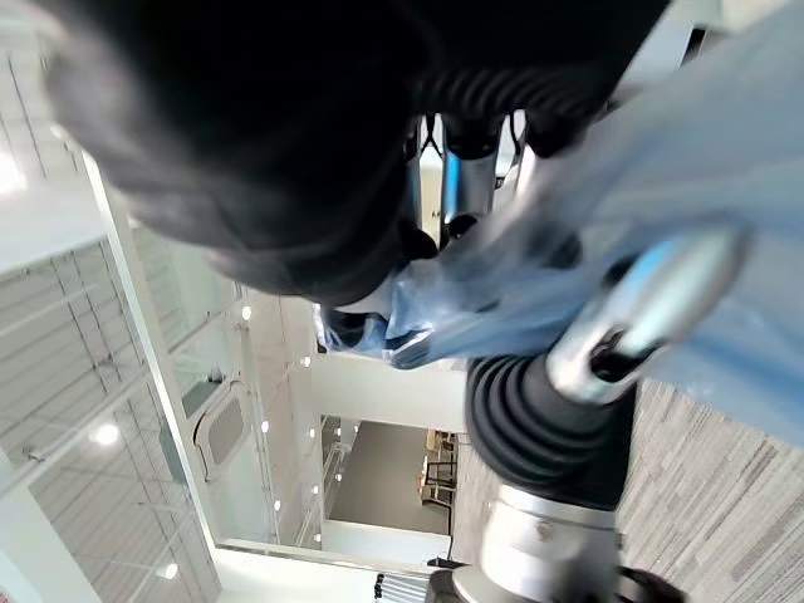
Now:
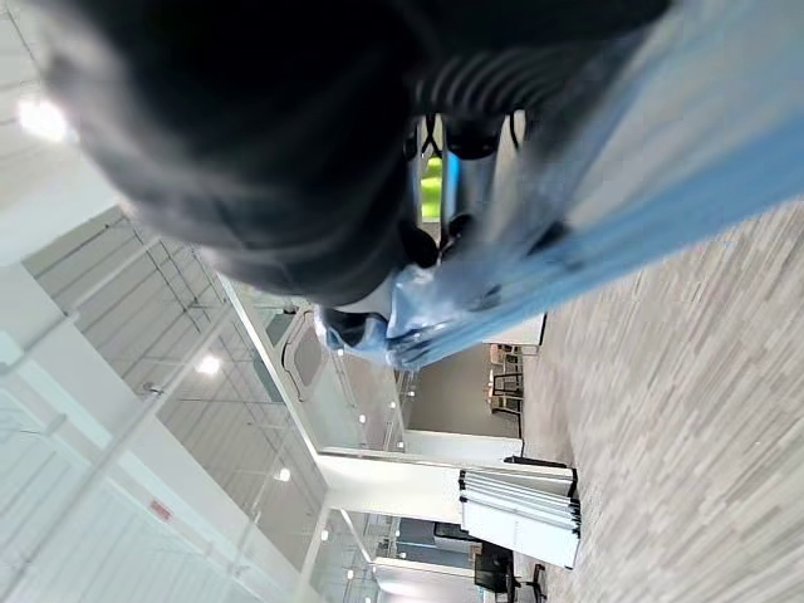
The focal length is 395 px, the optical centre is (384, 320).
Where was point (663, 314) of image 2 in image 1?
hidden
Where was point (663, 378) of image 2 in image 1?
hidden
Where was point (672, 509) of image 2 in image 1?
out of view
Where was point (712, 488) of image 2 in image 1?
out of view
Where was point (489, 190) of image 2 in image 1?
on the gripper
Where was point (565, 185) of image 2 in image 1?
moved
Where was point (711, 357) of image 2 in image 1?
hidden
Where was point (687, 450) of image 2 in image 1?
hidden
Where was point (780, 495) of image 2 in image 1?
out of view
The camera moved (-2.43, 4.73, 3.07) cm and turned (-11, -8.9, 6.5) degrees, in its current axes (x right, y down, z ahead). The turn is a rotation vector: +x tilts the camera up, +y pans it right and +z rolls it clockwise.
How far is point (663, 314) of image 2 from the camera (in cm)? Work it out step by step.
Match in image 1: hidden, so can't triangulate
Depth ≈ 172.7 cm
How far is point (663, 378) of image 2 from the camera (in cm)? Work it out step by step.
Match in image 1: hidden, so can't triangulate
Depth ≈ 170.1 cm
